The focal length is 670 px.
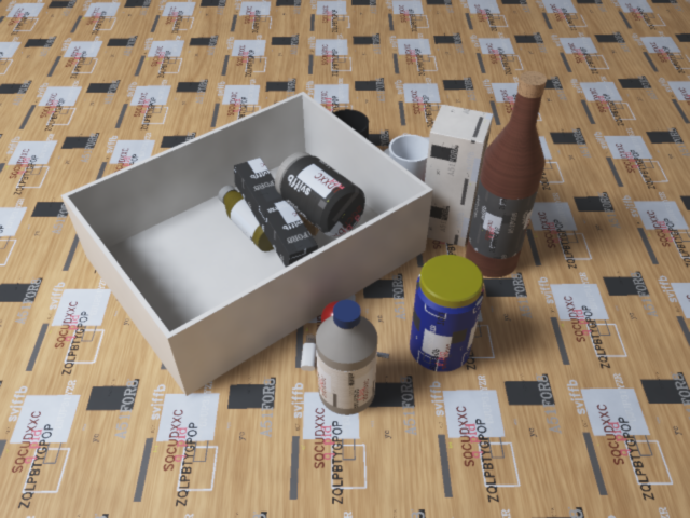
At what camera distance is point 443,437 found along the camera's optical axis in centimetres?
78.6

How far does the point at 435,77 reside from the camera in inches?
51.68

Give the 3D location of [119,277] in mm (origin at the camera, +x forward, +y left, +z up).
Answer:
(818, 276, -23)

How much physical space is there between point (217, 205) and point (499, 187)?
0.45m

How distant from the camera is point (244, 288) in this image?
0.94 m

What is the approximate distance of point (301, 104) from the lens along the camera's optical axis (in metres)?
1.07

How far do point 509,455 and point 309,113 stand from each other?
599mm

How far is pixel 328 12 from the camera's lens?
1493 mm

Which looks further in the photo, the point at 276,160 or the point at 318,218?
the point at 276,160

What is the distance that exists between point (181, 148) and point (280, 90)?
370 millimetres

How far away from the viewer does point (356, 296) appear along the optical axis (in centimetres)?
93.3

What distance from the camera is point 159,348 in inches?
32.35

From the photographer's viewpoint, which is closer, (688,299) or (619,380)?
(619,380)

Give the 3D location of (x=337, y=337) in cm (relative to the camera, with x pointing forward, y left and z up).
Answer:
(72.1, 0.8, -8.4)

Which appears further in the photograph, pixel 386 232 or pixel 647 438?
pixel 386 232

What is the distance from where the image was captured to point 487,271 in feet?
3.11

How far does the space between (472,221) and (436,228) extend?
77 mm
